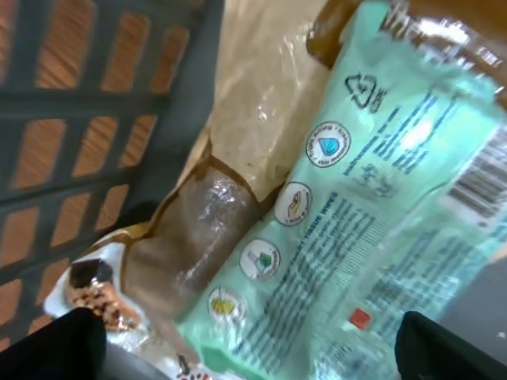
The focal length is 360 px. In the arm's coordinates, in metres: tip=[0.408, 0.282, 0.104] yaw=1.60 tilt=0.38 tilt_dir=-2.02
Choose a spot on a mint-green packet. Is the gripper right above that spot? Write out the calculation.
Mint-green packet: at (377, 222)
Spot straight below the gripper: (258, 300)
Error right in the picture ≈ 0.032 m
Error up in the picture ≈ 0.022 m
Picture right, in the arm's axes = (cos(yaw), sin(yaw)) = (cos(1.60), sin(1.60)) = (-0.029, 1.000)
Picture up, in the arm's axes = (-sin(yaw), cos(yaw)) = (-1.000, -0.029)
Move = error right × picture right + error up × picture up = 0.032 × (-0.029, 1.000) + 0.022 × (-1.000, -0.029) = (-0.023, 0.031) m
New position = tip + move = (0.408, 0.282) + (-0.023, 0.031) = (0.385, 0.313) m
Distance to move = √((-0.023)² + 0.031²) = 0.039 m
Lined up (within 0.02 m)? 0.039 ≥ 0.02, so no
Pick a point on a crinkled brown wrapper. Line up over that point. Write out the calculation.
Crinkled brown wrapper: at (200, 222)
Spot straight below the gripper: (258, 300)
Error right in the picture ≈ -0.030 m
Error up in the picture ≈ 0.013 m
Picture right, in the arm's axes = (cos(yaw), sin(yaw)) = (cos(1.60), sin(1.60)) = (-0.029, 1.000)
Picture up, in the arm's axes = (-sin(yaw), cos(yaw)) = (-1.000, -0.029)
Move = error right × picture right + error up × picture up = -0.030 × (-0.029, 1.000) + 0.013 × (-1.000, -0.029) = (-0.012, -0.030) m
New position = tip + move = (0.408, 0.282) + (-0.012, -0.030) = (0.396, 0.252) m
Distance to move = √((-0.012)² + (-0.030)²) = 0.032 m
Lined up to begin with (within 0.02 m)? 0.032 ≥ 0.02, so no
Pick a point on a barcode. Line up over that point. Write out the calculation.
Barcode: at (495, 177)
Spot straight below the gripper: (258, 300)
Error right in the picture ≈ 0.061 m
Error up in the picture ≈ 0.037 m
Picture right, in the arm's axes = (cos(yaw), sin(yaw)) = (cos(1.60), sin(1.60)) = (-0.029, 1.000)
Picture up, in the arm's axes = (-sin(yaw), cos(yaw)) = (-1.000, -0.029)
Move = error right × picture right + error up × picture up = 0.061 × (-0.029, 1.000) + 0.037 × (-1.000, -0.029) = (-0.039, 0.060) m
New position = tip + move = (0.408, 0.282) + (-0.039, 0.060) = (0.369, 0.342) m
Distance to move = √((-0.039)² + 0.060²) = 0.072 m
Lined up to begin with (within 0.02 m)? 0.072 ≥ 0.02, so no
